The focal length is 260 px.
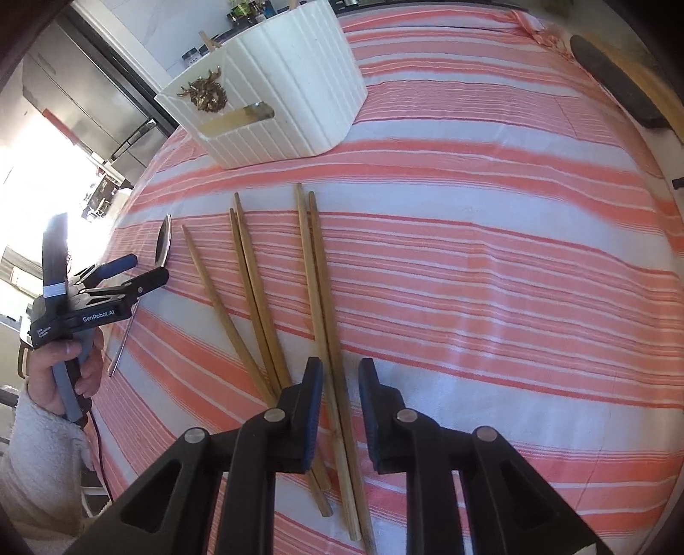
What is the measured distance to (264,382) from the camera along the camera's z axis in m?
0.142

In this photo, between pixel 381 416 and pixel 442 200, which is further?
pixel 442 200

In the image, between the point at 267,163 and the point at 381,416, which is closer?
the point at 381,416

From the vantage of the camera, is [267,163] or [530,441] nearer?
[530,441]

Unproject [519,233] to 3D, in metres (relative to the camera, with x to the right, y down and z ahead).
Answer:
(0.101, -0.034, 0.118)

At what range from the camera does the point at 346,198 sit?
0.169 meters

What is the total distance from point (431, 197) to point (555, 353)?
11.3cm

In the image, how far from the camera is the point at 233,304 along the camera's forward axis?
0.566 feet

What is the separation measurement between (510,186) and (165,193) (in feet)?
1.345

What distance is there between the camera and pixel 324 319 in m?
0.144

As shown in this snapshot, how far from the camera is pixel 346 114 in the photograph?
188 mm

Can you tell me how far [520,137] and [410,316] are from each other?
0.165m

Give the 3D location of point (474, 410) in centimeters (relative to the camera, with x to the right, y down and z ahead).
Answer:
(6.3, 5.3, 10.0)

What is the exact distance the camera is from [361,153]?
181 mm

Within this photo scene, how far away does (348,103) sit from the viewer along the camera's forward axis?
184 mm

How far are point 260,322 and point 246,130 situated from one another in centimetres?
16.4

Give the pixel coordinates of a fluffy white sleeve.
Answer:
[39, 465]

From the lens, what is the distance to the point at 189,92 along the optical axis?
0.139 meters
